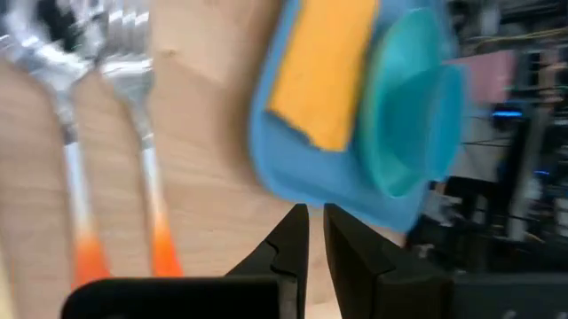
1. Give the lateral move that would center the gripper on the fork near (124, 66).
left by 11.4 centimetres
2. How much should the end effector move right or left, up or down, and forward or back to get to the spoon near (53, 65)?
left by 13.4 centimetres, then up by 5.3 centimetres, then forward by 6.3 centimetres
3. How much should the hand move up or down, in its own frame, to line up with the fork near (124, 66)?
up by 5.1 centimetres
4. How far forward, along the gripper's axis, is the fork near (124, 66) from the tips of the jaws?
about 9.6 centimetres
